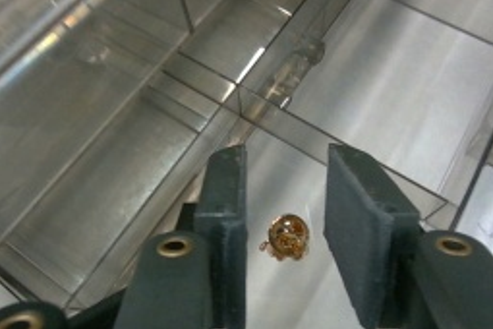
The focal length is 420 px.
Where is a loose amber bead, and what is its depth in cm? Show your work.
Location: (289, 237)
Endpoints: (269, 228), (306, 248)
Size in pixels = sqrt((306 - 269)^2 + (248 - 228)^2) = 42 px
True size: about 1.1 cm
Depth = focal length * true size / size in pixels = 420 * 1.1 / 42 = 11.0 cm
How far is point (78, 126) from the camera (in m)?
0.091
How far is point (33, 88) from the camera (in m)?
0.076
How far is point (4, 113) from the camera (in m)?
0.073
